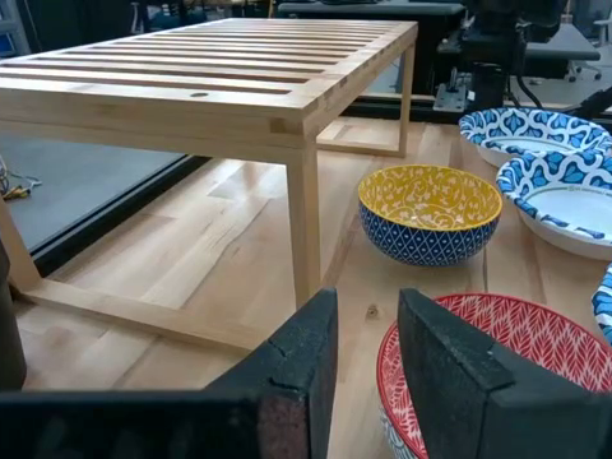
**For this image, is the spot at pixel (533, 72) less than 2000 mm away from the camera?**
yes

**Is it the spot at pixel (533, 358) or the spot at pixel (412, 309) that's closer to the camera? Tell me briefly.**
The spot at pixel (412, 309), I think.

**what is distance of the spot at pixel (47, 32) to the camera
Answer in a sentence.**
The camera is 2632 mm from the spot at pixel (47, 32).

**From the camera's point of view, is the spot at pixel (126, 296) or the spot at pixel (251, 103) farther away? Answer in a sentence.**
That would be the spot at pixel (126, 296).

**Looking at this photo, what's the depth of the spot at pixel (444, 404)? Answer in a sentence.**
The spot at pixel (444, 404) sits about 73 mm away.

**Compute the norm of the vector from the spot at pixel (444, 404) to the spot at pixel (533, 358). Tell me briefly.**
175 mm

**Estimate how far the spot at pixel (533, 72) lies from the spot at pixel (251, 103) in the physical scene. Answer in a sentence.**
My estimate is 1020 mm.

